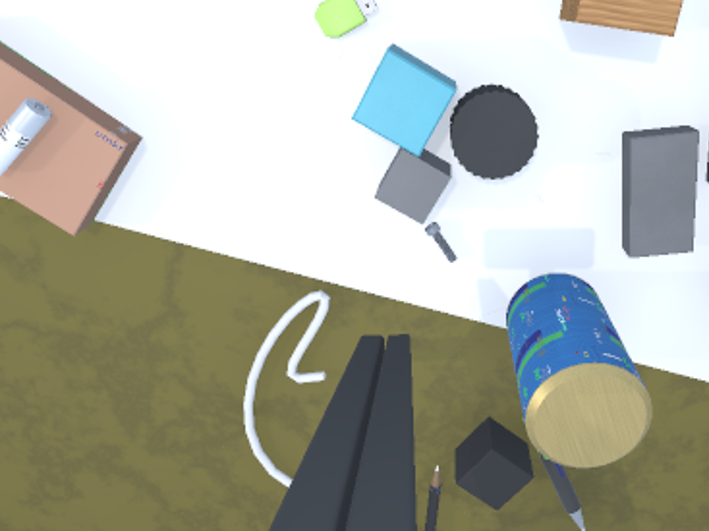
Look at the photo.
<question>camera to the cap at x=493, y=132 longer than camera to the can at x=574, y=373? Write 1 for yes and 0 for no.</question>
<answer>1</answer>
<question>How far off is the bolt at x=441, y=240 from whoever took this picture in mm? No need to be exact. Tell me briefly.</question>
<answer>Maybe 401 mm.</answer>
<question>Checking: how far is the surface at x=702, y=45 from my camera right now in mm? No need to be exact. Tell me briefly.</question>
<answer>Depth: 340 mm.</answer>
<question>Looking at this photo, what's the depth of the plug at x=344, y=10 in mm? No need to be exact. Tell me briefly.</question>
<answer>Depth: 355 mm.</answer>
